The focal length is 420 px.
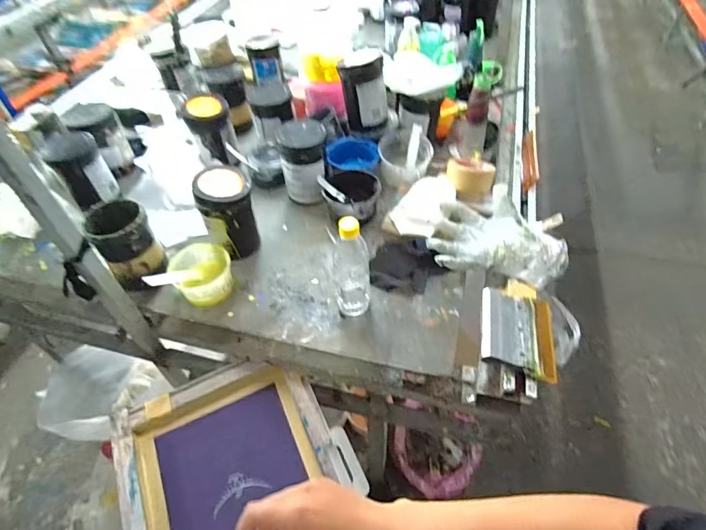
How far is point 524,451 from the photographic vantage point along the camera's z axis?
1457 millimetres

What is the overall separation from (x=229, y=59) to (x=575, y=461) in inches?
66.32

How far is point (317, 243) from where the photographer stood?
946mm

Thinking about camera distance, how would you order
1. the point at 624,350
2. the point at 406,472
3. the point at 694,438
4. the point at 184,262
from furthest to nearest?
the point at 624,350 → the point at 694,438 → the point at 406,472 → the point at 184,262

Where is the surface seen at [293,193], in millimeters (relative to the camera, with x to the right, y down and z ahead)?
(-145, -174, 1021)

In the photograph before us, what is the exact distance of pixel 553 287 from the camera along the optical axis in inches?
76.10

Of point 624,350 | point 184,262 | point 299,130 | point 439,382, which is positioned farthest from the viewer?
point 624,350

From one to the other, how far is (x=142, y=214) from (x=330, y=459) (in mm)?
565

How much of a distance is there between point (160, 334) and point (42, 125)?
0.631m

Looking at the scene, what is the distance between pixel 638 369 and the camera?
1.619 meters

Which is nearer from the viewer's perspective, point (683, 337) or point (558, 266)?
point (558, 266)

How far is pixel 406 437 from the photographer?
1.244 metres

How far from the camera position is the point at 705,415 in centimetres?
151.3

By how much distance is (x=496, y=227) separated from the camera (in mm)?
866

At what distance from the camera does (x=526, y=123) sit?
1.201 m

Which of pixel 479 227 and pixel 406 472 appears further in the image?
pixel 406 472

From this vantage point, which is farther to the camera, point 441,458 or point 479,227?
point 441,458

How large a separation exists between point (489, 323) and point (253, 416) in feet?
1.729

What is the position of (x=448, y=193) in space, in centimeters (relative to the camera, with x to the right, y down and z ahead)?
(21.5, -16.1, 94.8)

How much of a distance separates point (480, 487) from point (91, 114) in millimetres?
1587

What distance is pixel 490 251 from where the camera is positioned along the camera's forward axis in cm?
83.3

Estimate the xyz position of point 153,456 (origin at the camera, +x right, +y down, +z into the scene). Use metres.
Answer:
(-0.380, 0.365, 0.802)

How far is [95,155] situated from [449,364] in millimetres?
913
